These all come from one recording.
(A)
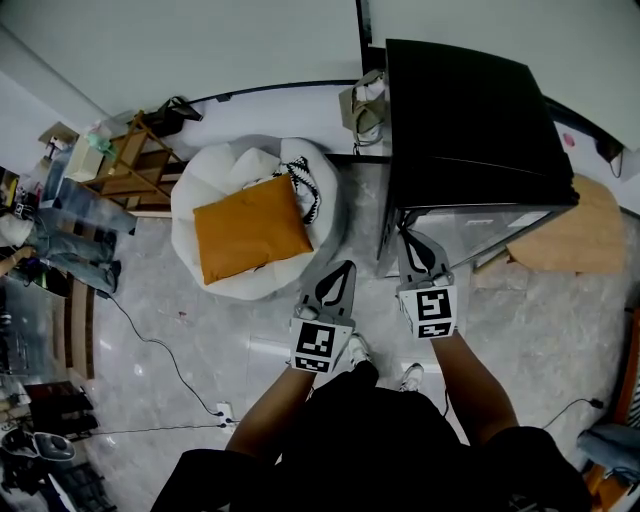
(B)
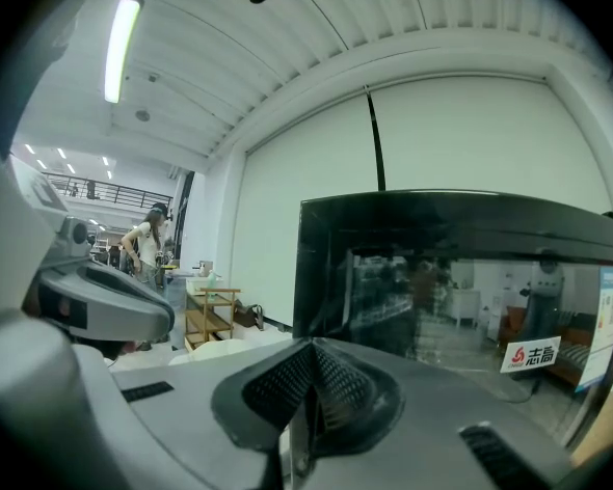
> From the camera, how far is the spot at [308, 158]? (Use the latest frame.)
Its depth is about 1.31m.
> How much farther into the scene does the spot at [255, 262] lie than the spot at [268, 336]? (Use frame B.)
0.35m.
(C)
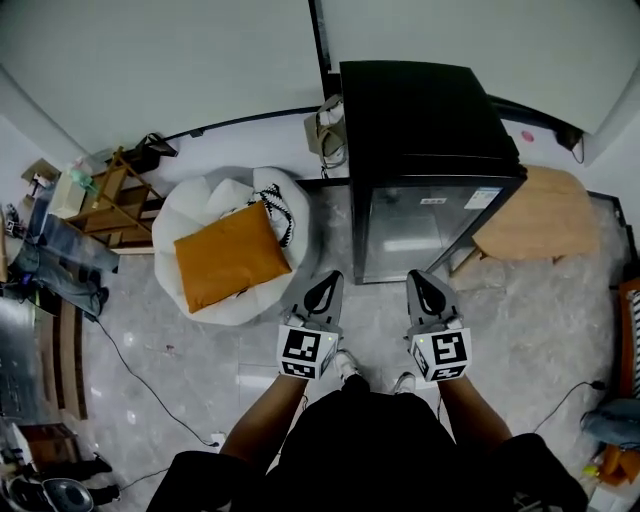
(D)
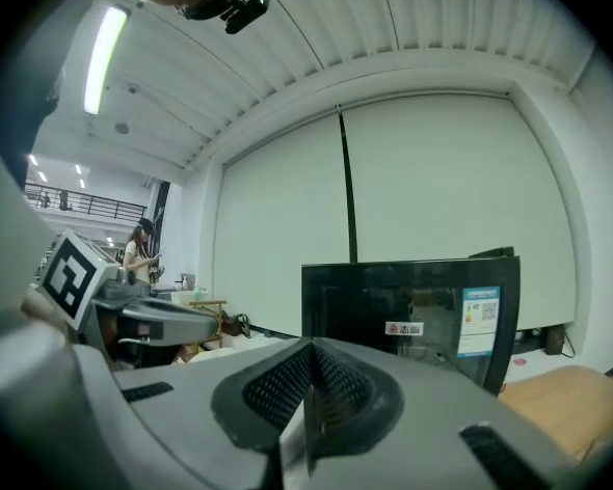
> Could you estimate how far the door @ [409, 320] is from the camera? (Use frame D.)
Somewhere near 0.19m.
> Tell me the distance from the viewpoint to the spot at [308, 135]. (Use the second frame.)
The camera is 1.37m from the spot at [308, 135].
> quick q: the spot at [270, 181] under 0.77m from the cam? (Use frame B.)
No
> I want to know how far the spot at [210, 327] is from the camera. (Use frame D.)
Estimated at 0.14m.
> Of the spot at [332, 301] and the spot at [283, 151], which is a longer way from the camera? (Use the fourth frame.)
the spot at [283, 151]
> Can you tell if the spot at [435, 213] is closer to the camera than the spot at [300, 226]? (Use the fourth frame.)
Yes
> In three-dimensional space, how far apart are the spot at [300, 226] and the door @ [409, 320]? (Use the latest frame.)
roughly 1.13m
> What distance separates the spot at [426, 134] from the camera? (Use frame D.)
The camera is 0.88m from the spot at [426, 134].
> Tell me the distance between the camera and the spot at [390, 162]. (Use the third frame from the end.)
It's roughly 0.91m from the lens.
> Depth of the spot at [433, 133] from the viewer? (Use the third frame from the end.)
Looks like 0.73m.
